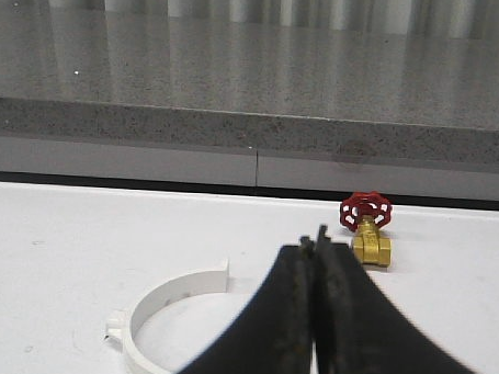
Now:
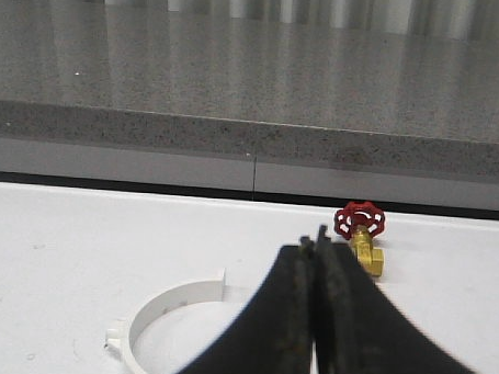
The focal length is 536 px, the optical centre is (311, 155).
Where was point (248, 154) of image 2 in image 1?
[250, 147]
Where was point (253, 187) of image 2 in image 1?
[256, 182]
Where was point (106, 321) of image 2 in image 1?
[107, 314]
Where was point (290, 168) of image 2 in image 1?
[293, 161]
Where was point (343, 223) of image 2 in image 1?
[349, 214]
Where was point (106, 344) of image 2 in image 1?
[107, 336]
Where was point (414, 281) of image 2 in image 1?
[423, 270]
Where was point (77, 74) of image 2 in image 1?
[76, 72]
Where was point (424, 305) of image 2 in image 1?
[435, 293]
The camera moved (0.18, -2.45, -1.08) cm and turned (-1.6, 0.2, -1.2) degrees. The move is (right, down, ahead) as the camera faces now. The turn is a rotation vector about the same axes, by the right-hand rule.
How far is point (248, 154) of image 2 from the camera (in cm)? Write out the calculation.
Match in image 1: (250, 147)
Lens distortion: small
Without the rotation = (250, 147) rotated by (1.6, -0.2, 1.2) degrees = (248, 131)
Disparity in y = 131 − 154 = -23 px
Pixels from centre = 131 − 155 = -24 px
Depth = (focal length × move down − pixels from centre × move ahead) / disparity = (536 × (-2.45) − (-24) × (-1.08)) / (-23) = (-1313.2 − 25.92) / (-23) = -1339.12 / (-23) = 58.2 cm
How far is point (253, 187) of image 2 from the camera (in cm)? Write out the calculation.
Match in image 1: (256, 182)
Lens distortion: small
Without the rotation = (256, 182) rotated by (1.6, -0.2, 1.2) degrees = (254, 166)
Disparity in y = 166 − 187 = -21 px
Pixels from centre = 166 − 155 = 11 px
Depth = (focal length × move down − pixels from centre × move ahead) / disparity = (536 × (-2.45) − 11 × (-1.08)) / (-21) = (-1313.2 − (-11.88)) / (-21) = -1301.32 / (-21) = 62.0 cm
